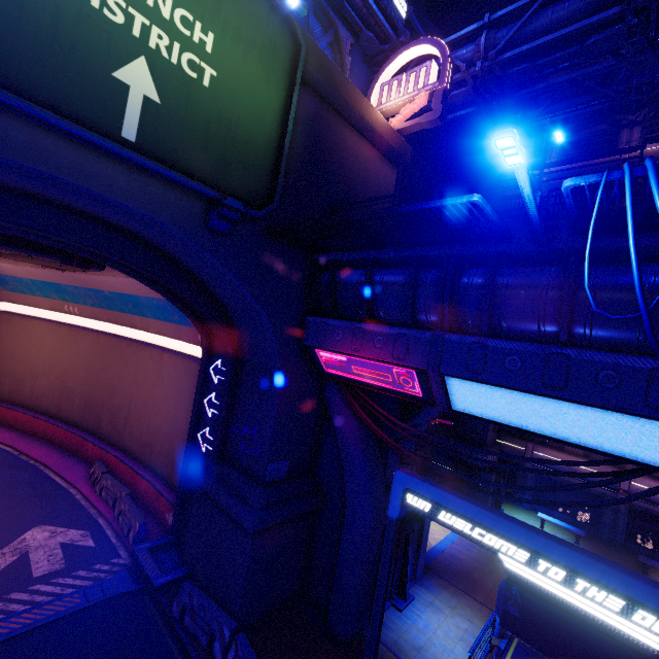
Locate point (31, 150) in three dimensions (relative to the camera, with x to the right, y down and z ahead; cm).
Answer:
(-555, -333, 614)

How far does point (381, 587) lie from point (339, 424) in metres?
5.39

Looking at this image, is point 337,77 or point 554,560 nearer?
point 554,560

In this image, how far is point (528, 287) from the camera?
7.12 meters

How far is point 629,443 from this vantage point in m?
6.18

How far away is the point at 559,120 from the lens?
18250 mm

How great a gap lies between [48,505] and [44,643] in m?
7.88

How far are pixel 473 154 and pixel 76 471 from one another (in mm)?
31448

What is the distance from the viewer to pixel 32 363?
23.2 meters

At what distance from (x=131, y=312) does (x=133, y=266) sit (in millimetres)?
10484

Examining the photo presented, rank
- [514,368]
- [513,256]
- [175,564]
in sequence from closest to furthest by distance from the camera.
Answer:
[514,368]
[513,256]
[175,564]

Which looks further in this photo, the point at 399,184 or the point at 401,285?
the point at 399,184

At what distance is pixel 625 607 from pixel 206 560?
12081 millimetres

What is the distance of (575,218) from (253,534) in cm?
1174

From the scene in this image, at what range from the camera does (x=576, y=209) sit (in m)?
5.45

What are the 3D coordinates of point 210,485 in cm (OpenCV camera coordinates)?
(-425, 558, 1178)

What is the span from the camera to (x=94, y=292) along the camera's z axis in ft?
64.3

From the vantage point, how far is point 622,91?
16.4 metres

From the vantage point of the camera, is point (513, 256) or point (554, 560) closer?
point (554, 560)

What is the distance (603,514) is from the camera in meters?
20.9

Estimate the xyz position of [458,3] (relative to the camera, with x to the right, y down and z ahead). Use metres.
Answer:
(12.06, -30.41, 30.75)

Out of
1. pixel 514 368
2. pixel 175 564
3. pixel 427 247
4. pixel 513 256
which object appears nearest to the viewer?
pixel 514 368

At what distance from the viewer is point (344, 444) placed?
38.1ft
